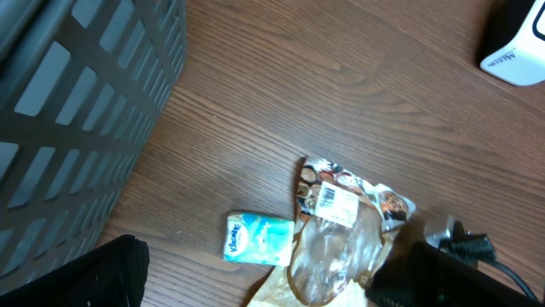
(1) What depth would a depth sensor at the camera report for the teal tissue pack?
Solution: 30.8 cm
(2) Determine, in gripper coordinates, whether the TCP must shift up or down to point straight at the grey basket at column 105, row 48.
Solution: up
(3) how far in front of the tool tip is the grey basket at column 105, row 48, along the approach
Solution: 6.7 cm
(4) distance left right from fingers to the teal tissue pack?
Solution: left 1.5 cm
